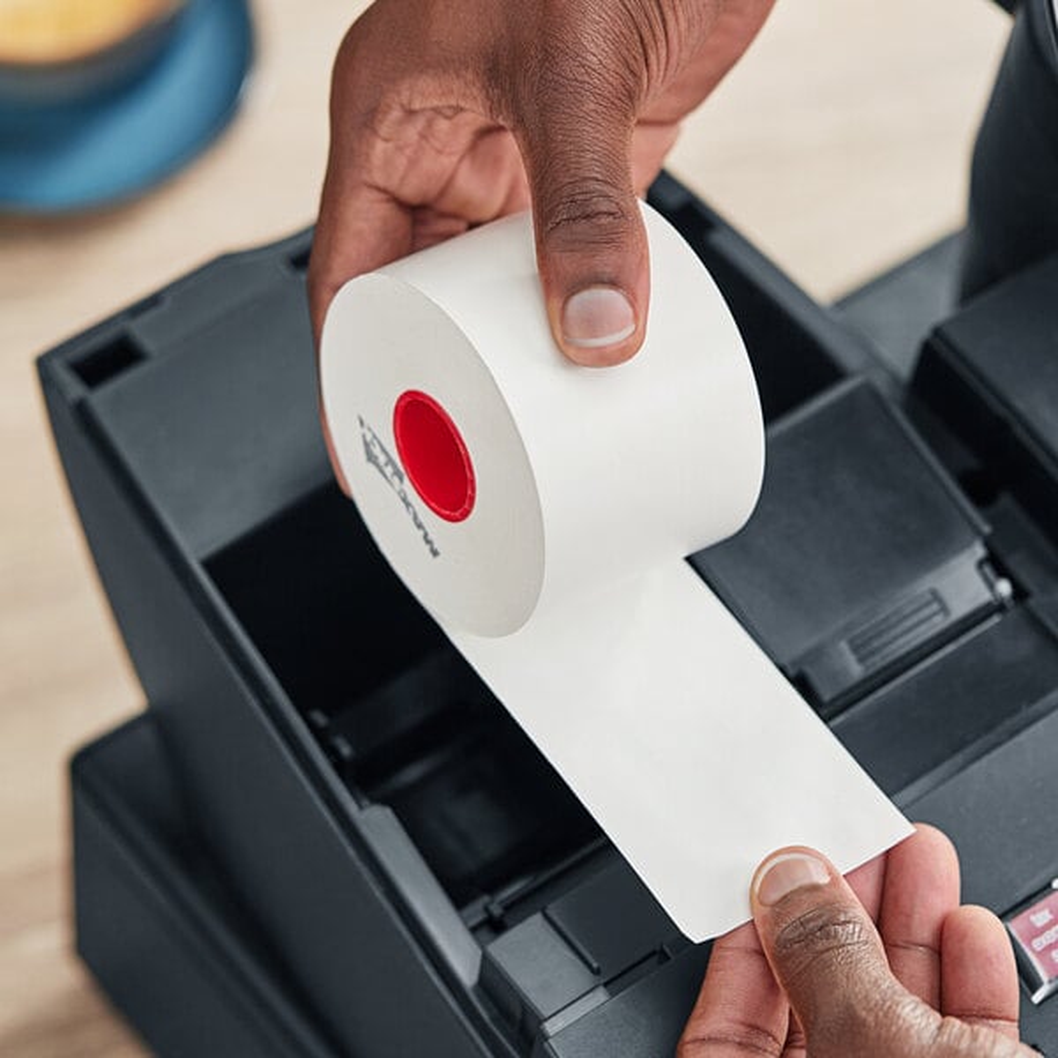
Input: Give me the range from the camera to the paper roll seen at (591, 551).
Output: 49.8cm.
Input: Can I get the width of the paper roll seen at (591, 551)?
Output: 6.3cm.
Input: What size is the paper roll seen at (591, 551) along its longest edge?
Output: 12.9cm.
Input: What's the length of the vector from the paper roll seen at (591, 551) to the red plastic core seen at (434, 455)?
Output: 3.6cm.
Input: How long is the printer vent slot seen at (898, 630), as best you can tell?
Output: 1.9cm.
